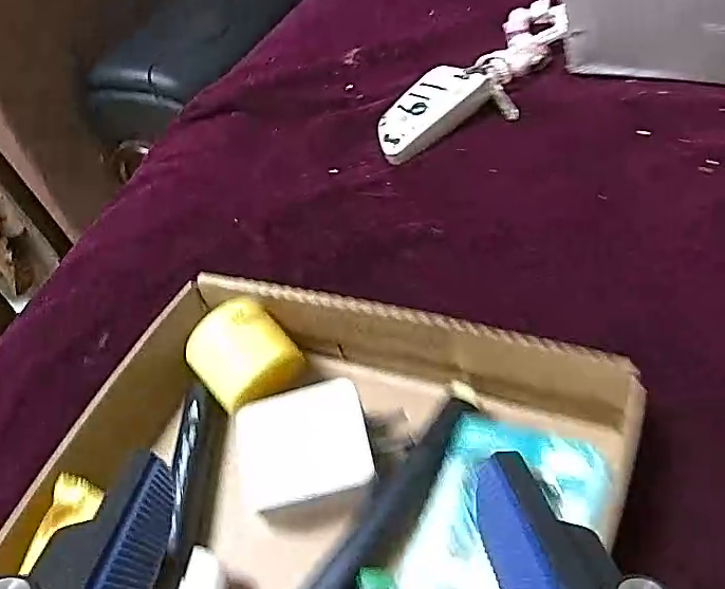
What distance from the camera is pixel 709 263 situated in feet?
0.882

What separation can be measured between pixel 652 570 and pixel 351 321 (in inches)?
5.86

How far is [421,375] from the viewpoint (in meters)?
0.261

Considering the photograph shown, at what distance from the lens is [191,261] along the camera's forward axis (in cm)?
35.7

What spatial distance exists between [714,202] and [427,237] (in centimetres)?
15.0

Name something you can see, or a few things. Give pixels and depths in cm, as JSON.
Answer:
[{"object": "yellow roll", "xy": [241, 354], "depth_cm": 25.4}, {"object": "shallow cardboard box", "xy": [524, 349], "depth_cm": 22.3}, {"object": "white square box", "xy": [305, 454], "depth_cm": 21.8}]

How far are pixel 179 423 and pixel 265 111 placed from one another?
24.4 cm

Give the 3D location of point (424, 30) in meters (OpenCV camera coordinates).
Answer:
(0.049, -0.200, 0.466)

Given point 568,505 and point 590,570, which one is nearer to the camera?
point 590,570

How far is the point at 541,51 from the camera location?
39.4 cm

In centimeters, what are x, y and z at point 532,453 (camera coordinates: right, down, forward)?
(5.8, 5.4, 21.3)

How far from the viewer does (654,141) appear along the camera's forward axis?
32.9 centimetres

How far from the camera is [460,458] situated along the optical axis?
0.720ft

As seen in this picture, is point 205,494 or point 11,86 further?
point 11,86

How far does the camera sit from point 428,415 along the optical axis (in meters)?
0.252

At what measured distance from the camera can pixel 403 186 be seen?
1.174 ft

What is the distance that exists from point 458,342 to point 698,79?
0.255 m
